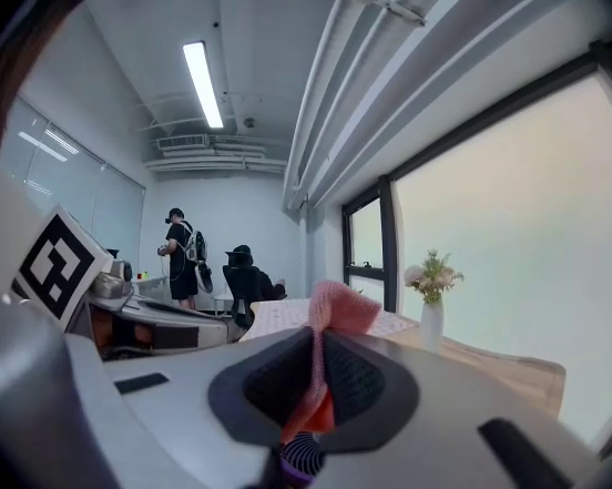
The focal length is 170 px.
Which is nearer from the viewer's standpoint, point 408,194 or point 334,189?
point 408,194

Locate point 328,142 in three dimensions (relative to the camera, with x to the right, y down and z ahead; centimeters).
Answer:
(17.7, -85.1, 125.7)

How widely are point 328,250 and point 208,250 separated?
2.230m

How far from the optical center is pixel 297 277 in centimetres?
312.7

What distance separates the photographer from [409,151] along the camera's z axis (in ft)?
3.165

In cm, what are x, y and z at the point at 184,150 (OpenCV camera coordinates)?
(-222.7, -169.7, 247.7)

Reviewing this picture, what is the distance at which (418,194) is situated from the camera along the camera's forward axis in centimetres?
107.6

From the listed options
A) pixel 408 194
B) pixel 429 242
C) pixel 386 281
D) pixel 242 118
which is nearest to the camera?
pixel 429 242

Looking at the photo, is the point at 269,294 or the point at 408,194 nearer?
the point at 408,194

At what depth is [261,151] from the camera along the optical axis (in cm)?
285.8

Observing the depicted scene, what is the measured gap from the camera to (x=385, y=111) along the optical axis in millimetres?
871

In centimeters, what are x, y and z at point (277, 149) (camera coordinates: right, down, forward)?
(-57.1, -184.9, 299.5)

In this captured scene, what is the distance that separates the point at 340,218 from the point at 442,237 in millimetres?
1541

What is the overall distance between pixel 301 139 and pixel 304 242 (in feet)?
6.298

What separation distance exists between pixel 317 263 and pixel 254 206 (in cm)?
165.5

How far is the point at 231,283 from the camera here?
1774 mm

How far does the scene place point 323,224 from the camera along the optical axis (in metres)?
2.410

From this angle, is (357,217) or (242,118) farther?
(242,118)

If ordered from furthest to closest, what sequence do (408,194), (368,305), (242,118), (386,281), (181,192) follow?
1. (181,192)
2. (242,118)
3. (386,281)
4. (408,194)
5. (368,305)

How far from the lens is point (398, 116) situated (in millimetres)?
787

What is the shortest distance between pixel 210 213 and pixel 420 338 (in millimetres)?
3520

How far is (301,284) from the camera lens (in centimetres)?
307.7

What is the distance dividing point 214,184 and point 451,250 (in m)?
3.762
